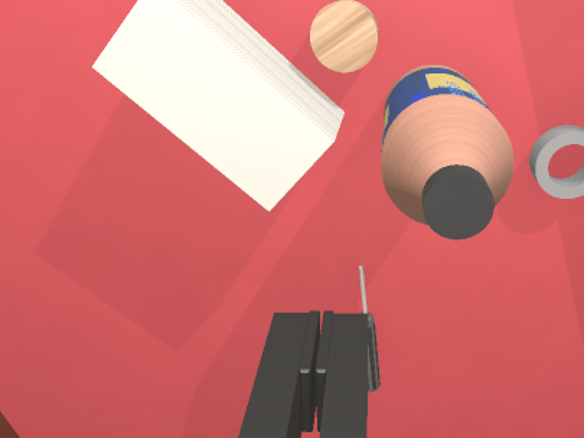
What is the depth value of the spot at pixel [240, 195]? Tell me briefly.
44.2 centimeters or so.
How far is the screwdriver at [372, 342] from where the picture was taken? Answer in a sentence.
It's roughly 46.2 centimeters from the lens.
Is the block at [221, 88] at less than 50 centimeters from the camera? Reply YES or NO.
YES
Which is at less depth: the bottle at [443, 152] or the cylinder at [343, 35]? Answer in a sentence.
The bottle is nearer the lens.
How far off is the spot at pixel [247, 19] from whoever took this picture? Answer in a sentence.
I'd estimate 38.8 centimeters.
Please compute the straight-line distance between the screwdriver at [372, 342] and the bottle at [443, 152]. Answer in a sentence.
They're about 25.5 centimeters apart.
